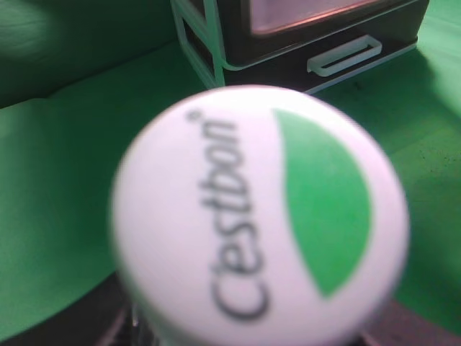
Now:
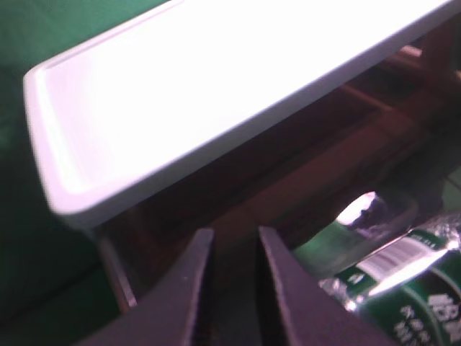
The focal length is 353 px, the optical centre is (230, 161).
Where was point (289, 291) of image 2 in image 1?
on the gripper
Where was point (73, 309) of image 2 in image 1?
[126, 74]
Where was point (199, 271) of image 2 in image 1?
on the gripper
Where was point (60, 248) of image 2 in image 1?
[124, 17]
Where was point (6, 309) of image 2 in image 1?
[74, 59]
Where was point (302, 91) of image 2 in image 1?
out of view
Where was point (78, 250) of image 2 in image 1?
[137, 26]
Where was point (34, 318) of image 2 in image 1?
[93, 76]
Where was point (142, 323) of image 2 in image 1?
on the gripper
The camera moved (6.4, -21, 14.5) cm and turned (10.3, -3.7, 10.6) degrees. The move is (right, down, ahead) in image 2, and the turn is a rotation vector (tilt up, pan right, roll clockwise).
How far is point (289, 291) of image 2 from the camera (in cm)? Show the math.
In image 1: it moves with the camera, so can't triangulate
Depth by eye: about 8.0 cm
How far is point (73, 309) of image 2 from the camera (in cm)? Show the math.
In image 1: (126, 74)
Lens distortion: small
Corrected for the turn = (126, 74) rotated by (-10.3, 3.7, -10.6) degrees = (144, 157)
Parallax in y = 157 - 309 = -152 px
Pixels from centre = 157 - 161 = -4 px
Depth = (focal length * move down - pixels from centre * move ahead) / parallax = (353 * (-21) - (-4) * 14.5) / (-152) = (-7413 - (-58)) / (-152) = -7355 / (-152) = 48.4 cm
